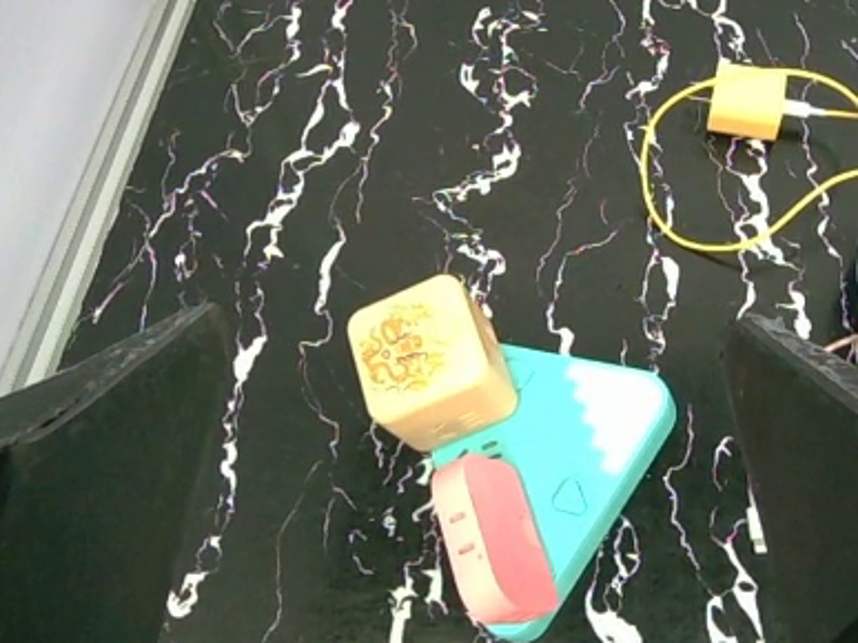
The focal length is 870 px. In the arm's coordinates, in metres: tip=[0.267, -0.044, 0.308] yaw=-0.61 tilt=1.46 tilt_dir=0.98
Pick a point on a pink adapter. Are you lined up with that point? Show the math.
Pink adapter: pixel (502, 575)
Going straight down, the gripper lands at: (531, 591)
Offset right in the image ≈ -0.011 m
Offset up in the image ≈ 0.003 m
Image right, in the arm's axes = (cos(yaw), sin(yaw)) = (cos(-0.61), sin(-0.61)) = (0.820, -0.573)
Image up, in the arm's axes = (-sin(yaw), cos(yaw)) = (0.573, 0.820)
Move = offset right × image right + offset up × image up = -0.011 × (0.820, -0.573) + 0.003 × (0.573, 0.820) = (-0.007, 0.009) m
Target = tip + move = (0.267, -0.044) + (-0.007, 0.009) = (0.260, -0.035) m
Length of the move = √((-0.007)² + 0.009²) = 0.011 m
Lined up (within 0.02 m)? 0.011 < 0.02, so yes
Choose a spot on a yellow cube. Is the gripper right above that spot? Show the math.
Yellow cube: pixel (429, 355)
Going straight down, the gripper lands at: (531, 591)
Offset right in the image ≈ -0.043 m
Offset up in the image ≈ 0.092 m
Image right, in the arm's axes = (cos(yaw), sin(yaw)) = (cos(-0.61), sin(-0.61)) = (0.820, -0.573)
Image up, in the arm's axes = (-sin(yaw), cos(yaw)) = (0.573, 0.820)
Move = offset right × image right + offset up × image up = -0.043 × (0.820, -0.573) + 0.092 × (0.573, 0.820) = (0.017, 0.100) m
Target = tip + move = (0.267, -0.044) + (0.017, 0.100) = (0.284, 0.056) m
Length of the move = √(0.017² + 0.100²) = 0.101 m
Lined up (within 0.02 m)? 0.101 ≥ 0.02, so no
